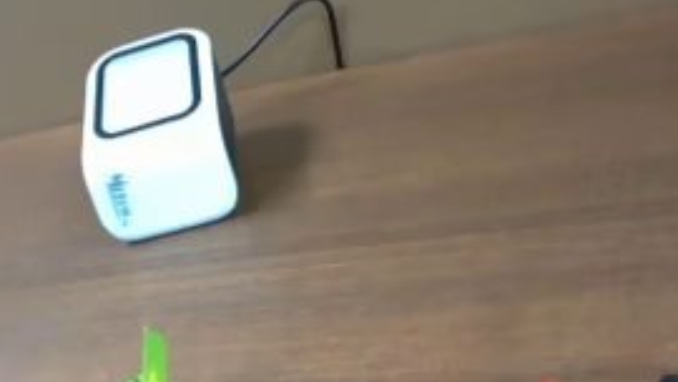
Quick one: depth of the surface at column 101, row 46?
Seen from the camera, the surface at column 101, row 46 lies at a depth of 25.9in.
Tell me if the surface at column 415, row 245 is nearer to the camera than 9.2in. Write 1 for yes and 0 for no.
0
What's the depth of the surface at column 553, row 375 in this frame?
In camera coordinates, the surface at column 553, row 375 has a depth of 13.3in.
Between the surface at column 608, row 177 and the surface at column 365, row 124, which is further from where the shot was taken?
Given the surface at column 365, row 124 and the surface at column 608, row 177, the farther one from the lens is the surface at column 365, row 124.
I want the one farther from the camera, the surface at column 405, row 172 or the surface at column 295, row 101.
Between the surface at column 405, row 172 and the surface at column 295, row 101, the object deeper in the scene is the surface at column 295, row 101.
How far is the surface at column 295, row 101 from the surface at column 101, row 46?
Going straight from the surface at column 295, row 101 to the surface at column 101, row 46 covers 7.0in.
